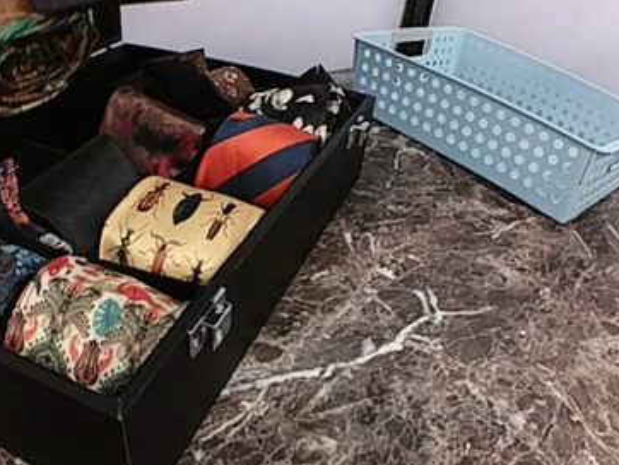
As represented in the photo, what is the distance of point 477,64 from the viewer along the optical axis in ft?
2.365

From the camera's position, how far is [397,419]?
292 mm

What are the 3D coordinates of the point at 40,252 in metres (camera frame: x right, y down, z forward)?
(-0.127, 0.007, 0.257)

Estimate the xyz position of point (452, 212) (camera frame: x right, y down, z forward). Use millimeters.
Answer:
(118, -17, 479)

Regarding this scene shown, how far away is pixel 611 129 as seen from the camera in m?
0.605

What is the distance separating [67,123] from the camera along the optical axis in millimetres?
433

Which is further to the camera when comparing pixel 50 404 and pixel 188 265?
pixel 188 265

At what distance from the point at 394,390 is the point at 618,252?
28.8 cm

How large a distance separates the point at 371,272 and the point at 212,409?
157 mm

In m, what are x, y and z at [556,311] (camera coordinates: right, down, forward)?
(0.175, 0.053, 0.387)

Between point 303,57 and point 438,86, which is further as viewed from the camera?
point 303,57

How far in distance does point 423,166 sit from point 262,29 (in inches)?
10.69

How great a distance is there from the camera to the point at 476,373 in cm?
32.8

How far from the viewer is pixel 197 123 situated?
0.366 m

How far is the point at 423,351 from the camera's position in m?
0.337

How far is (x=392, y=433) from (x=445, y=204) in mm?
251

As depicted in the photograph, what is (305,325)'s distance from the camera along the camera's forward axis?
1.127ft

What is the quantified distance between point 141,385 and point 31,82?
0.201 meters

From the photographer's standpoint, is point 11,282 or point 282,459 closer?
point 11,282

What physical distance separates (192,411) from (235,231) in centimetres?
9.0

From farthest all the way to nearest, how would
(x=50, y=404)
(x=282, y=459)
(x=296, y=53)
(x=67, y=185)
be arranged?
(x=296, y=53) > (x=67, y=185) > (x=282, y=459) > (x=50, y=404)

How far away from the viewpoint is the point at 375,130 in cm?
59.6

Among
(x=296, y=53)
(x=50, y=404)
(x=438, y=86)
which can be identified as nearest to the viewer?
(x=50, y=404)
